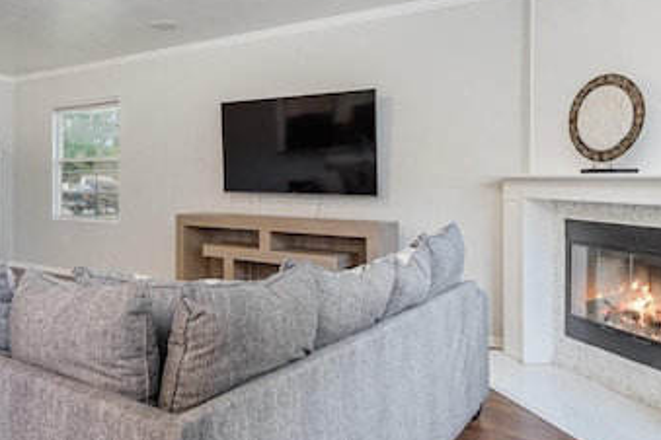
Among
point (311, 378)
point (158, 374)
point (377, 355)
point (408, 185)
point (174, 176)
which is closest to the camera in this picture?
point (158, 374)

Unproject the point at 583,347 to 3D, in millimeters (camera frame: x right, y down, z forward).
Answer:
(1485, 762, 4011)

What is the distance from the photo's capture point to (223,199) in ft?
18.7

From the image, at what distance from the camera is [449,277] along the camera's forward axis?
2.90 meters

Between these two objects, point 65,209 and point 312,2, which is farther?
point 65,209

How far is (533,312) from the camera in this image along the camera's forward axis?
4.17 meters

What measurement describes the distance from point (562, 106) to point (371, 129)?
1346 mm

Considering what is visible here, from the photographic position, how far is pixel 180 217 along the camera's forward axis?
17.8 feet

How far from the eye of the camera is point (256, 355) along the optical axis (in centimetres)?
150

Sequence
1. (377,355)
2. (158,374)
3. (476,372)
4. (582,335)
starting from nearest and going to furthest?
(158,374) → (377,355) → (476,372) → (582,335)

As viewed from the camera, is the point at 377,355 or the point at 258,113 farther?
the point at 258,113

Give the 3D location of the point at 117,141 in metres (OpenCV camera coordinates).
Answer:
(-2.43, -0.90, 6.34)

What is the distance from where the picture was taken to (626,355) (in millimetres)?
3706

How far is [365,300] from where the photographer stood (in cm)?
209

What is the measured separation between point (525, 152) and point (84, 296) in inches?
140

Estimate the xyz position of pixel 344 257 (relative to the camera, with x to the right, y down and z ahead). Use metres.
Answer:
(0.07, 0.29, 4.77)

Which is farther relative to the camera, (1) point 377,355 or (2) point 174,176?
(2) point 174,176

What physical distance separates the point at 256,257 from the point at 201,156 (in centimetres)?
139

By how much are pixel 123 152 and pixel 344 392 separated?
518 cm

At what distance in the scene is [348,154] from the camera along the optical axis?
4886 mm

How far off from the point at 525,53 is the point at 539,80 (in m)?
0.27

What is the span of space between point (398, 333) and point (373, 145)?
276 centimetres

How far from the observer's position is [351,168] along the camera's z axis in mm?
4887
